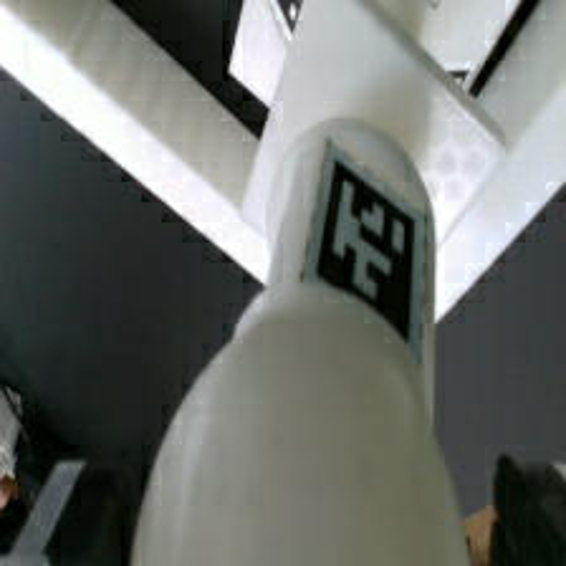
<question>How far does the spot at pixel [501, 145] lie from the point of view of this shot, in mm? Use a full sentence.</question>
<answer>The estimated depth of the spot at pixel [501, 145] from the camera is 105 mm.</answer>
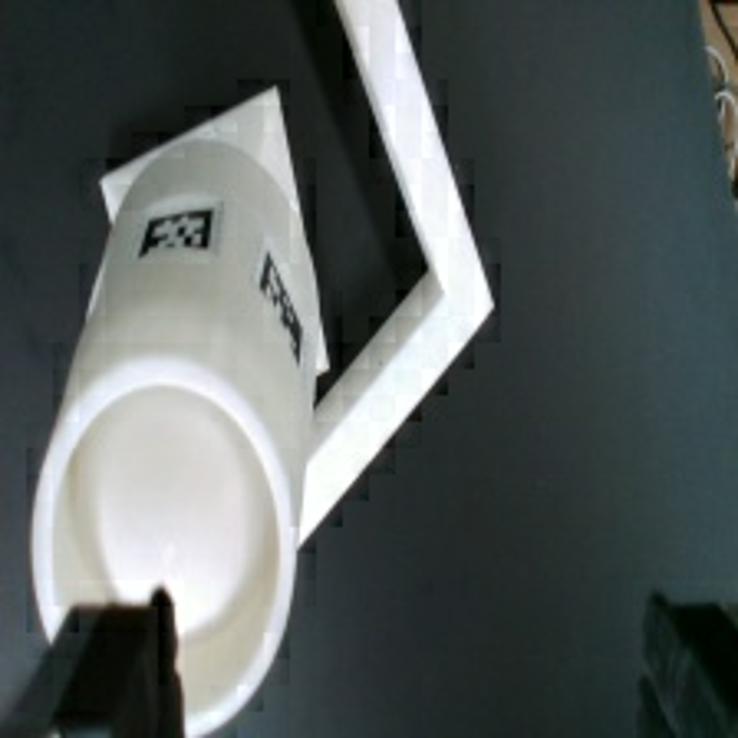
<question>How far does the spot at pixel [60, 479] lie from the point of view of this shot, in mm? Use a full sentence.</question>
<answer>The estimated depth of the spot at pixel [60, 479] from the camera is 119 mm.</answer>
